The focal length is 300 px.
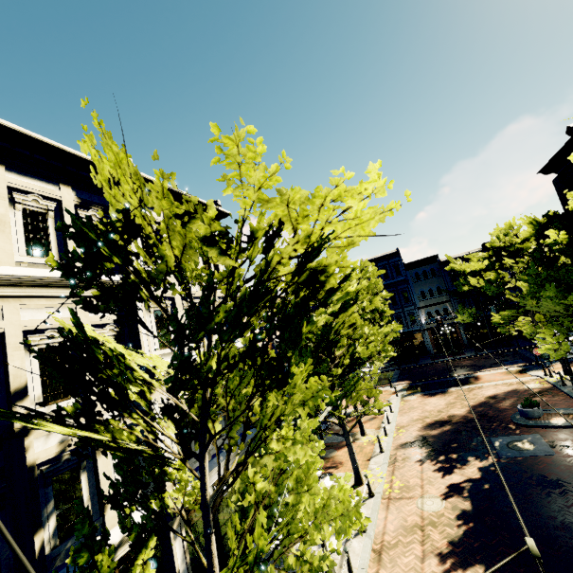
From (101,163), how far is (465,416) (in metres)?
21.7

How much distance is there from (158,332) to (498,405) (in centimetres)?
2012

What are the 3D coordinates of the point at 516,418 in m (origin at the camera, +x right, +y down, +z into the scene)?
(12.36, 7.04, 16.14)

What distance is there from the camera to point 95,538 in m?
4.65

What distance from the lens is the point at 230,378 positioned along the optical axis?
7.72 m

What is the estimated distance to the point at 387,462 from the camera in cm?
1525

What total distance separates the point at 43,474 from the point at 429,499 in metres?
12.7

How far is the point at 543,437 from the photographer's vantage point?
14.0m

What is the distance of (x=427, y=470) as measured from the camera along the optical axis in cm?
1381

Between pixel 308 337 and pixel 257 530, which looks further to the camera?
pixel 308 337

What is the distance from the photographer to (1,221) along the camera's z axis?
294 inches

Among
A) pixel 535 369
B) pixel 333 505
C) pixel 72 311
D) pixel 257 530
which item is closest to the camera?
pixel 257 530

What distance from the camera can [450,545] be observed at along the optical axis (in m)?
9.50

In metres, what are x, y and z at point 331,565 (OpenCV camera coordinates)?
(0.85, 5.15, 5.69)

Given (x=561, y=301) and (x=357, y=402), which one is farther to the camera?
(x=561, y=301)

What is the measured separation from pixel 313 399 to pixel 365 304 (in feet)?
45.5

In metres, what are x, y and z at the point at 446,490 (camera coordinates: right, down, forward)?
(6.39, 8.09, 12.11)

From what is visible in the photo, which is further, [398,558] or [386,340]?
[386,340]

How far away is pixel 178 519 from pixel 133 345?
5.35 m

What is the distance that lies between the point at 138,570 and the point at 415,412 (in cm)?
1984

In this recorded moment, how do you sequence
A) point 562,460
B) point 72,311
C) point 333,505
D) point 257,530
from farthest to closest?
point 562,460 > point 333,505 > point 72,311 > point 257,530

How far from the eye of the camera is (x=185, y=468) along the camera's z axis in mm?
8405

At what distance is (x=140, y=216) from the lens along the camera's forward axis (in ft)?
18.3
